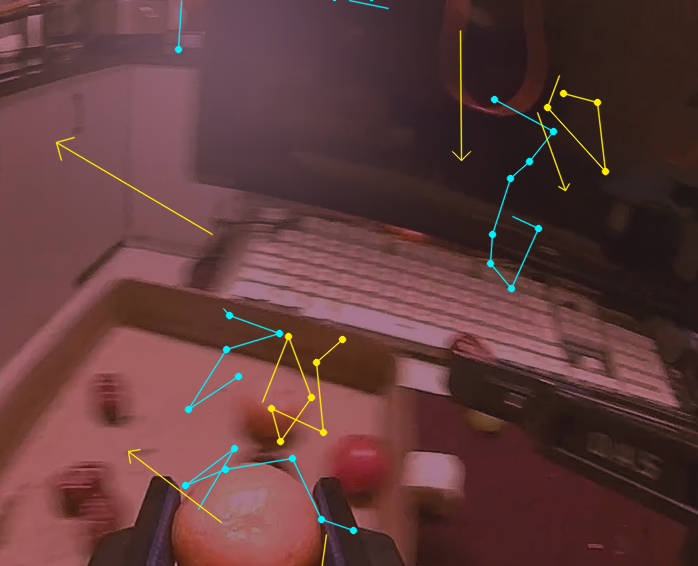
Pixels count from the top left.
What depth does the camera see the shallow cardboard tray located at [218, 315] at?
From the lens, the shallow cardboard tray located at [218, 315] is about 0.326 m away.
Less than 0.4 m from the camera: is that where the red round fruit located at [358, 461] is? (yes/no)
yes
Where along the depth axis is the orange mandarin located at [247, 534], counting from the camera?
Judging by eye, the orange mandarin located at [247, 534] is 0.086 m from the camera.
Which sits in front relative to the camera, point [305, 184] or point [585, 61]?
The nearer to the camera, of point [305, 184] and point [585, 61], is point [585, 61].
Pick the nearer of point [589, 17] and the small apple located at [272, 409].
Between point [589, 17] and the small apple located at [272, 409], the one closer to the camera is the small apple located at [272, 409].
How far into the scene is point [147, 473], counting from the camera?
Seen from the camera, point [147, 473] lies at a depth of 0.228 m.
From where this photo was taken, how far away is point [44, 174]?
The estimated depth of point [44, 174] from the camera is 1.141 m.
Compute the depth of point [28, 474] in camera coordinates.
Measured from the camera, point [28, 474] is 0.203 m away.
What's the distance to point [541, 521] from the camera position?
The camera sees point [541, 521] at a depth of 0.277 m.
